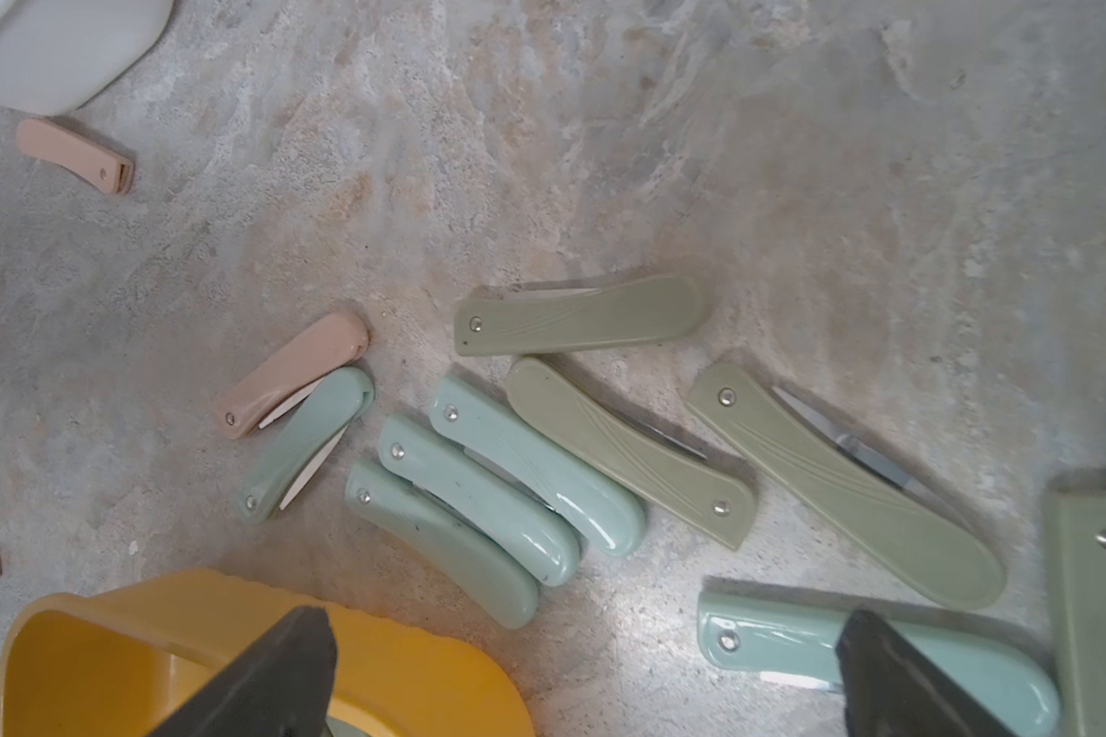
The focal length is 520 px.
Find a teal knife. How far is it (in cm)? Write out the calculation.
Location: (474, 419)
Edges: (436, 391), (640, 539)
Size in the image = √((640 - 436)² + (539 - 391)²) = 252 px
Physical size ≈ 9.7 cm
Depth = focal length × physical size / size in the image = 520 × 9.7 / 252 = 20.0 cm
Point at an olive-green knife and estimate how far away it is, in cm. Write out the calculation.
Location: (915, 542)
Edges: (826, 518), (862, 467)
Size in the image = √((862 - 826)² + (518 - 467)²) = 62 px
Physical size ≈ 1.9 cm
Depth = focal length × physical size / size in the image = 520 × 1.9 / 62 = 15.9 cm
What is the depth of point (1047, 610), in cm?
15.0
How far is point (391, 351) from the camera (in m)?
0.236
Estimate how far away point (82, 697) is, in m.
0.249
